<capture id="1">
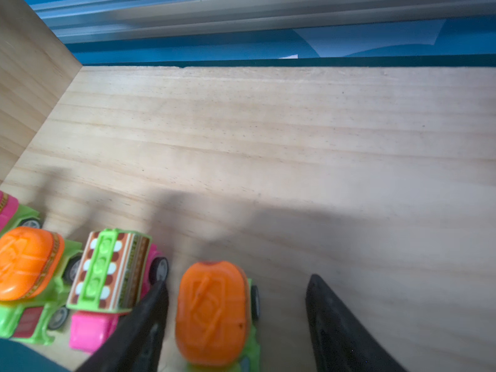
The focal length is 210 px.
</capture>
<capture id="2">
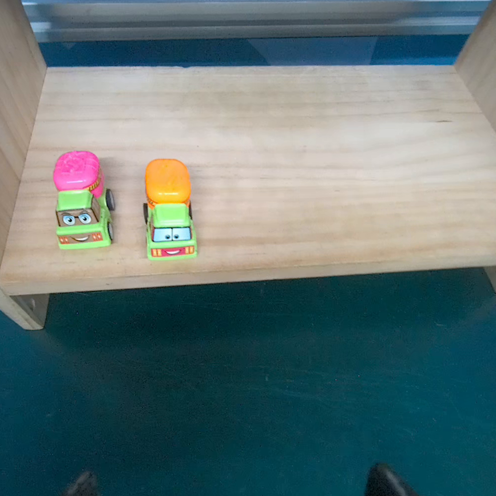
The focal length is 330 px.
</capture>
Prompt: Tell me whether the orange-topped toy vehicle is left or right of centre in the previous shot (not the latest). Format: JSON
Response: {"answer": "left"}

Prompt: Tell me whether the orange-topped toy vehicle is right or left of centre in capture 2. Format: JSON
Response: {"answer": "left"}

